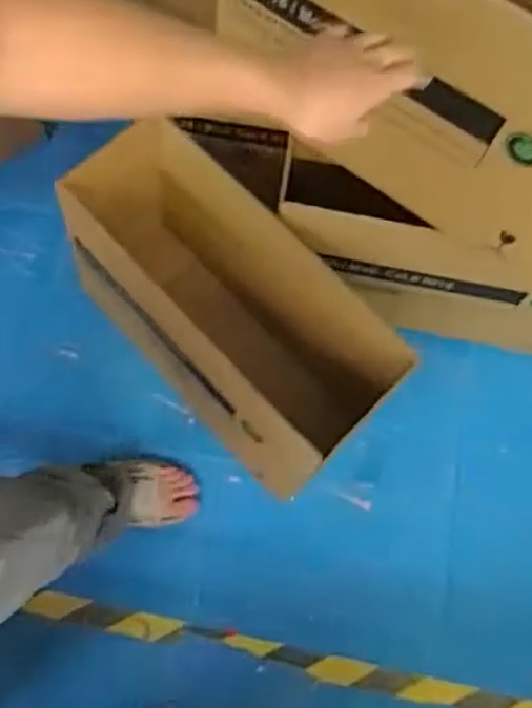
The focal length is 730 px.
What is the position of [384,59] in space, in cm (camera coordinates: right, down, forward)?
(8.9, -22.7, 55.1)

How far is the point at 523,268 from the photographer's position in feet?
3.448

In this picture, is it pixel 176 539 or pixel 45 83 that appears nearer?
pixel 45 83

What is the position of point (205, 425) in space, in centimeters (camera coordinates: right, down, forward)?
(-11.4, 12.6, 132.6)

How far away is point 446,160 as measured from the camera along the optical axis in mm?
913

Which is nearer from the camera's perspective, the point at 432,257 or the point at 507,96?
the point at 507,96

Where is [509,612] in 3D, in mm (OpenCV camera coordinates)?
(397, 424, 1277)

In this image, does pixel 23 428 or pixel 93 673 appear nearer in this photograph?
pixel 93 673

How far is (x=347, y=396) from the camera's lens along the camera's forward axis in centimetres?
127.4

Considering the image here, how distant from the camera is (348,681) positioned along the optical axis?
1227mm

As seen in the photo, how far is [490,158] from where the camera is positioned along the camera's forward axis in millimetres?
871

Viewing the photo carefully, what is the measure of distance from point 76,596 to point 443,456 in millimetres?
672

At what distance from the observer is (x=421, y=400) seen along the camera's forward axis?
1.347 meters

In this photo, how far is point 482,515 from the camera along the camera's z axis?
4.323 ft

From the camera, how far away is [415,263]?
3.660 ft

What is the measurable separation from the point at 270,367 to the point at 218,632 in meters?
0.449

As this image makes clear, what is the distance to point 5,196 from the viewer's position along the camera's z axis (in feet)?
4.614

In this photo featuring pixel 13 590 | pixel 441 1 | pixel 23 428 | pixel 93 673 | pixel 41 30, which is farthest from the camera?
pixel 23 428

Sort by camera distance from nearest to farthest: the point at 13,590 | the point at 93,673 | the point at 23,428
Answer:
the point at 13,590 < the point at 93,673 < the point at 23,428

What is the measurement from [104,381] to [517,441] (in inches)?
29.66

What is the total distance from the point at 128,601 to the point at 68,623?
0.337 feet

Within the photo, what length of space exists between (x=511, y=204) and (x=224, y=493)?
0.684 meters

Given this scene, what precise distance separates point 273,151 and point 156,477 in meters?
0.600
